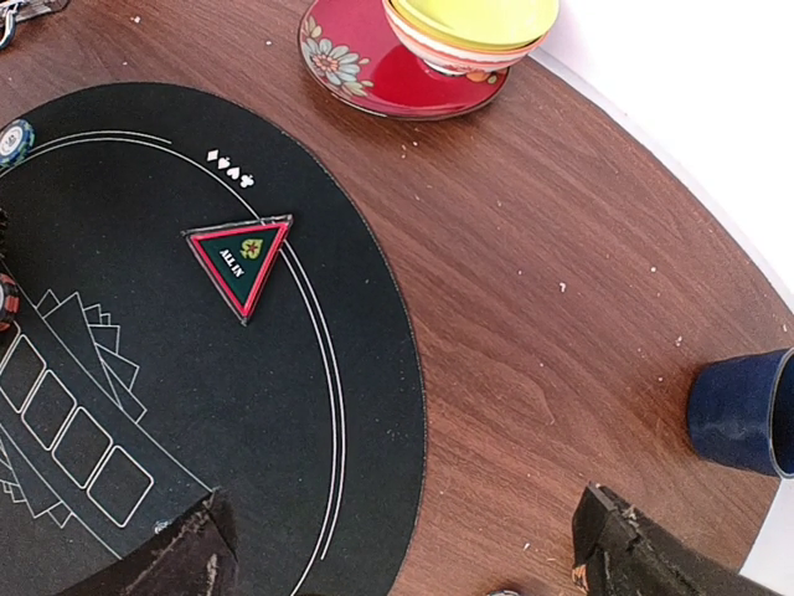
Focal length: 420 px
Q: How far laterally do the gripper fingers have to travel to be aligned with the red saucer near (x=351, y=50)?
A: 4.0 cm left
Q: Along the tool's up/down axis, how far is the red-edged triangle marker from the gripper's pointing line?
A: 1.5 cm up
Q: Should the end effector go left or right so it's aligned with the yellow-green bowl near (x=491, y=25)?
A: right
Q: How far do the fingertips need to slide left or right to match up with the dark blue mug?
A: 21.6 cm right
